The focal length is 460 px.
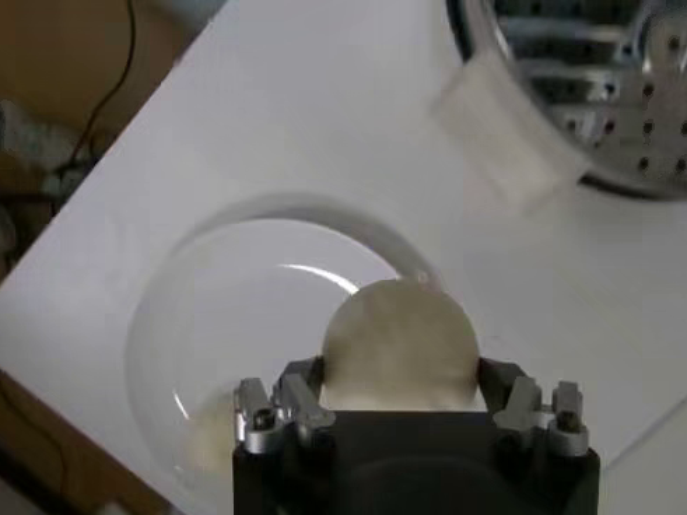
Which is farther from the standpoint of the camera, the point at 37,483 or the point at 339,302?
the point at 37,483

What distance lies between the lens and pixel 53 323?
51.0 centimetres

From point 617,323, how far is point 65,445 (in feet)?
4.88

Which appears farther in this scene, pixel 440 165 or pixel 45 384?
pixel 45 384

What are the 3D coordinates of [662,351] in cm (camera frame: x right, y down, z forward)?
(33.2, 9.8, 44.9)

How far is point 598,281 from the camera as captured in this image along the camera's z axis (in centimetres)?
44.3

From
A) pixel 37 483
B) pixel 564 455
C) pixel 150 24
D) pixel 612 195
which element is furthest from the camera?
pixel 37 483

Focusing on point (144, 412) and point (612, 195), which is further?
point (144, 412)

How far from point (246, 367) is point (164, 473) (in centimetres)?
15.8

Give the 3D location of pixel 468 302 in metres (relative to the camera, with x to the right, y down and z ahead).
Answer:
(0.128, 0.047, 0.461)

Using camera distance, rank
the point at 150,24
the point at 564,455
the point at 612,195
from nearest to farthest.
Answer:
the point at 564,455 → the point at 612,195 → the point at 150,24

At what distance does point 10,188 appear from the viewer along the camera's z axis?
1.16m

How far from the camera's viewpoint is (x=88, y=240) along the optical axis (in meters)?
0.49

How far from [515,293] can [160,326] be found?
36.8 cm

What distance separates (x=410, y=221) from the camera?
0.45 meters

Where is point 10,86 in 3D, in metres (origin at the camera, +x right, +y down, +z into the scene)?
(-0.828, -0.428, 1.205)

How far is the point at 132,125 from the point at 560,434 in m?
0.46

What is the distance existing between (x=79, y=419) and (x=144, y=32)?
0.97 metres

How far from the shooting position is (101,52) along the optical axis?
3.836 ft

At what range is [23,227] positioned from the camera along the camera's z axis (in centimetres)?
118.3

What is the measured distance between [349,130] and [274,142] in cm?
7.3

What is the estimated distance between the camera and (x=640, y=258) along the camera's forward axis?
435mm

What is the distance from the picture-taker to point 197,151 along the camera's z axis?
0.46 meters
